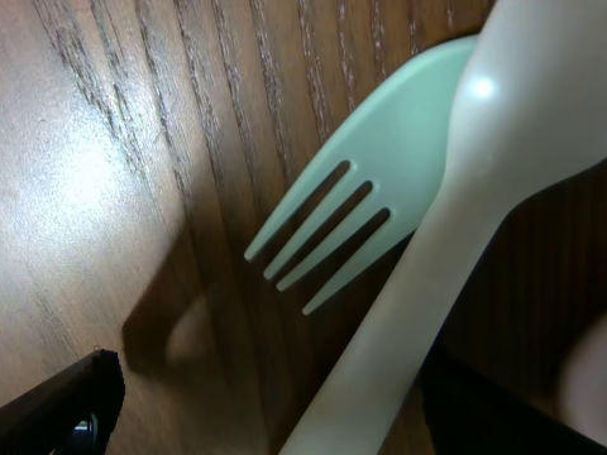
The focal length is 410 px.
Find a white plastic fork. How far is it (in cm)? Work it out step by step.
Position in the image: (388, 139)
Opposite edges: (338, 130), (428, 208)
Size in pixels = sqrt((428 - 338)^2 + (208 - 130)^2) = 119 px
True size: about 2.3 cm
Distance = focal length * true size / size in pixels = 410 * 2.3 / 119 = 7.9 cm
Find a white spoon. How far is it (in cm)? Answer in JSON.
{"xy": [563, 87], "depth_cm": 6.5}
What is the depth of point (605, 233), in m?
0.078
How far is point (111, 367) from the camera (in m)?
0.097
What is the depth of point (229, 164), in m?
0.079
